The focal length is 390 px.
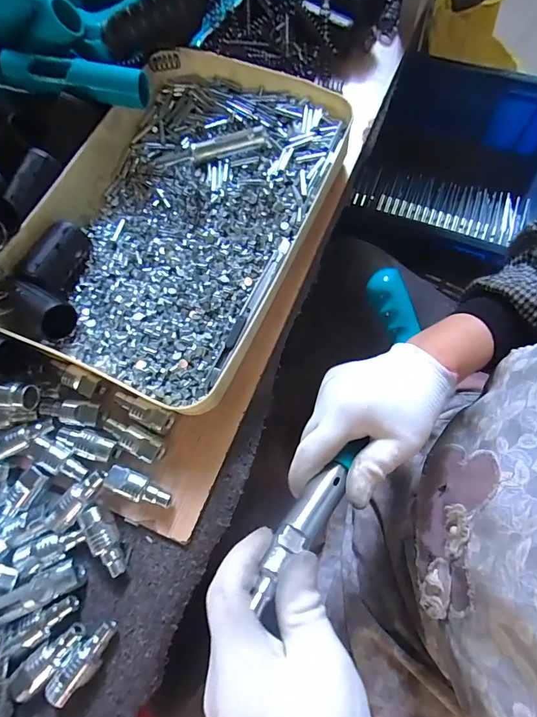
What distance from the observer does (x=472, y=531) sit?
0.218 m

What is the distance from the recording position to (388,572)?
41.1 centimetres

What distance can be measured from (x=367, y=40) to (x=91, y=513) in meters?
0.555

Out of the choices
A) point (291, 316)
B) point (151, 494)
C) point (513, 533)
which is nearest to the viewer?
point (513, 533)

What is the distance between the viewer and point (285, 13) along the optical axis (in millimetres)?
435

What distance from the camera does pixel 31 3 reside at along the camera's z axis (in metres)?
0.355

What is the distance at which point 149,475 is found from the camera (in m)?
0.318

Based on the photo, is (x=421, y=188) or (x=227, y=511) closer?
(x=227, y=511)

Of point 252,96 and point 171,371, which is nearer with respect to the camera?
point 171,371

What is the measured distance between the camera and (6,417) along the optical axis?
339 millimetres

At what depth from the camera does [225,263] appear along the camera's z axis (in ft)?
1.126

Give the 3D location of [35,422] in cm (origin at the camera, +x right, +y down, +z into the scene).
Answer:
(-18.7, 5.3, 33.5)

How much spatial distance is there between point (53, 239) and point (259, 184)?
0.185 meters

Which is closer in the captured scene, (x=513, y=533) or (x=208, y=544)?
(x=513, y=533)

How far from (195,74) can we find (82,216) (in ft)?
0.621

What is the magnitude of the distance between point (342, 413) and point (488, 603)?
0.421 feet

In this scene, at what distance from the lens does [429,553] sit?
274 mm

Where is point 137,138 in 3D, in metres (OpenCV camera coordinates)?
(-0.133, -0.226, 0.426)

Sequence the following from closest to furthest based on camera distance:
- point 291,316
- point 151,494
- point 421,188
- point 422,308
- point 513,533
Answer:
point 513,533
point 151,494
point 291,316
point 422,308
point 421,188

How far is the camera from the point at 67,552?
30.4 cm

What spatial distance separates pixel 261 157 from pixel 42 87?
20.4 cm

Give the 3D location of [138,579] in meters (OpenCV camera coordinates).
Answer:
(-0.097, 0.168, 0.302)

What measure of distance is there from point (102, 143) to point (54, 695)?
0.451 m
